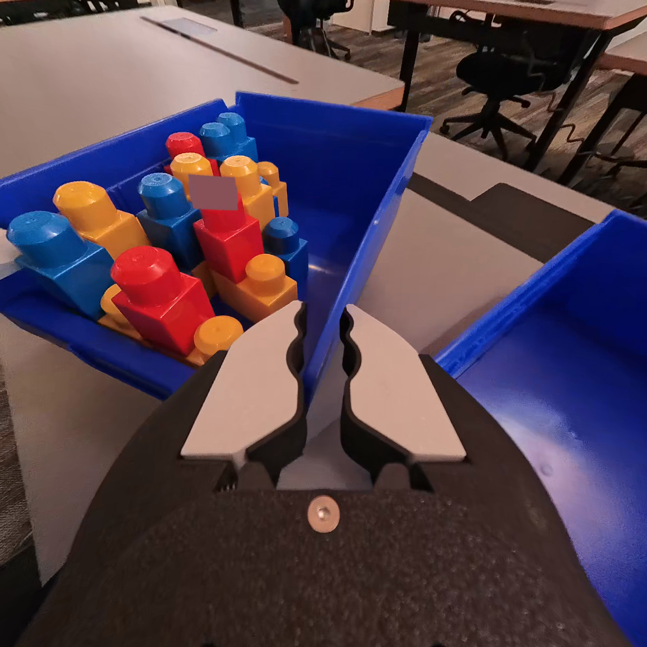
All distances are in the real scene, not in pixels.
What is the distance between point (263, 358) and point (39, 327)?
0.155 metres

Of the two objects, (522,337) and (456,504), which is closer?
(456,504)

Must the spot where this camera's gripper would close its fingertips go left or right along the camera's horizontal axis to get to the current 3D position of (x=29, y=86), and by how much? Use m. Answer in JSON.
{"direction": "left", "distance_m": 0.605}

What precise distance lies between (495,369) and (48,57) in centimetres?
118.2

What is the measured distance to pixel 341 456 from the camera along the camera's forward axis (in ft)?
0.744

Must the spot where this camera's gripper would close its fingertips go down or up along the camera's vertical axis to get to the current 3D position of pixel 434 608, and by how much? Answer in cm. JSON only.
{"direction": "down", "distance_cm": 5.0}

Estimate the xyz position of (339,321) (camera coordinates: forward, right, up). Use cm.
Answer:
(12.7, 0.7, 0.1)

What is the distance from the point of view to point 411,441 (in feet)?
0.217

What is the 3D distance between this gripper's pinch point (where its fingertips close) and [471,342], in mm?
117

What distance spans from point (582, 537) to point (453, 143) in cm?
61.7

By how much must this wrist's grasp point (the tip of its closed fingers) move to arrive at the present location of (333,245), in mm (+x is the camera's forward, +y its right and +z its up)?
(144, 11, 74)

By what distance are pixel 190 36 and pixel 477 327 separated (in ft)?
3.738

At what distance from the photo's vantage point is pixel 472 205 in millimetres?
420

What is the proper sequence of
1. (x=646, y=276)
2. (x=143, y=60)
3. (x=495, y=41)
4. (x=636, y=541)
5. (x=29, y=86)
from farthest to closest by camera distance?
(x=495, y=41)
(x=143, y=60)
(x=29, y=86)
(x=646, y=276)
(x=636, y=541)

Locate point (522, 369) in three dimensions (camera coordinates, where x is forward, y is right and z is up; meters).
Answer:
(0.267, 0.195, -0.046)

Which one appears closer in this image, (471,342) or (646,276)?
(471,342)

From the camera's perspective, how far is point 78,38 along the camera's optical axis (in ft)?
2.554

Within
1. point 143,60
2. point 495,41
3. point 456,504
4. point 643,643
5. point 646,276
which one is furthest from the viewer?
point 495,41

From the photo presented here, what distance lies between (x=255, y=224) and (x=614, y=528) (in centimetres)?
33.6

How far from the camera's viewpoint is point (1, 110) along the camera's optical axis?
19.21 inches

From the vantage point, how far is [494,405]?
0.248m

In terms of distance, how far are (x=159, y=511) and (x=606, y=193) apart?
249.8cm

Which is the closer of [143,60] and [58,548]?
[58,548]

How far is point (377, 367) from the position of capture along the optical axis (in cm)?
8.8

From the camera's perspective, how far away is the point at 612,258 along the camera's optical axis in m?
0.256

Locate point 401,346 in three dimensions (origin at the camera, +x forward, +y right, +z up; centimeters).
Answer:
(9.8, 2.8, -0.8)

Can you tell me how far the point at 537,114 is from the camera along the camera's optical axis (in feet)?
7.595
